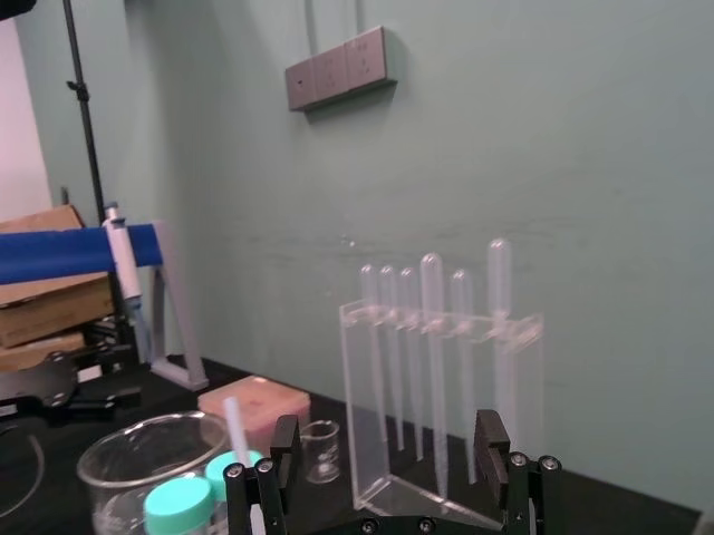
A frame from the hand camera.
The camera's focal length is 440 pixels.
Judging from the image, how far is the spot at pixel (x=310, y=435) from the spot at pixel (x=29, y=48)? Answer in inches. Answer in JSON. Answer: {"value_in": 104.2}
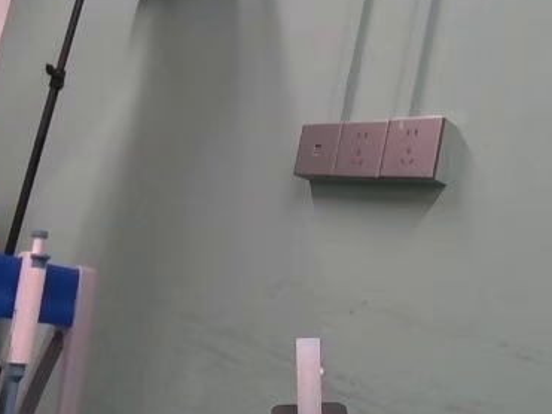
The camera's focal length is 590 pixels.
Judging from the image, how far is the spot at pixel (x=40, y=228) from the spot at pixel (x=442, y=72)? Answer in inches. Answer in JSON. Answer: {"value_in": 52.1}
